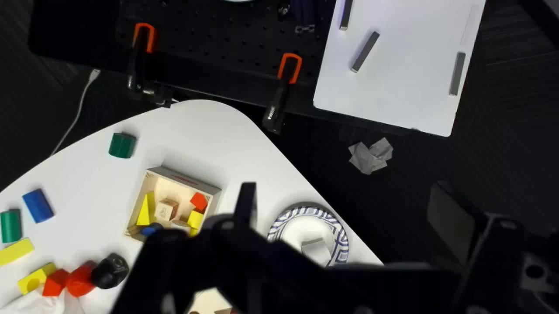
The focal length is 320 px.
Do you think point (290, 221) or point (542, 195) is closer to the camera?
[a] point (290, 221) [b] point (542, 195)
a
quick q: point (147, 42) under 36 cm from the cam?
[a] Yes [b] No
b
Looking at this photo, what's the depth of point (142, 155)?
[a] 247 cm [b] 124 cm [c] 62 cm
c
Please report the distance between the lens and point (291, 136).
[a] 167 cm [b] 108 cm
b
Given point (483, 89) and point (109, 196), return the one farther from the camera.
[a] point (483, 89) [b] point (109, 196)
a
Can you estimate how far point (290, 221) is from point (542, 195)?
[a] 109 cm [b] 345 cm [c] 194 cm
a
